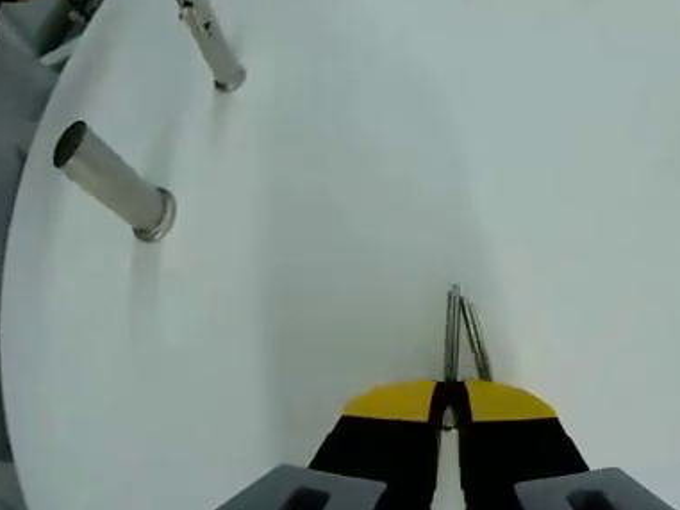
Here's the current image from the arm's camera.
How far off is the spot at pixel <609, 455> from whoever took this picture? No need to be exact.
approx. 10 cm

Is it the spot at pixel <165, 145> or the spot at pixel <561, 216> that's closer to the camera?
the spot at pixel <561, 216>

What's the distance from my viewpoint to the spot at pixel <370, 138>? No need to be exact.
approx. 16 cm

Depth to the spot at pixel <407, 98>, please. No need to be exact.
approx. 16 cm

What distance separates the spot at pixel <666, 125> from the camera? No need to be exact.
approx. 13 cm

is the spot at pixel <364, 123> further away than 24 cm from cam
no

